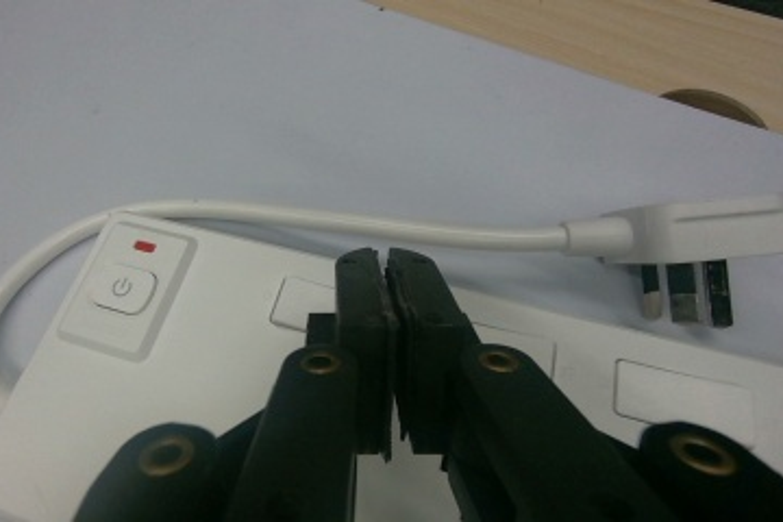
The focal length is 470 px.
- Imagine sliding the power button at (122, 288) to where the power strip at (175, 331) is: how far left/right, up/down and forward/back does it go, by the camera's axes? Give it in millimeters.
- 17 mm right, then 12 mm down, then 6 mm back.
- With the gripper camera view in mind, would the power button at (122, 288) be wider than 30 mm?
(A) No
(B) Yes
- (A)
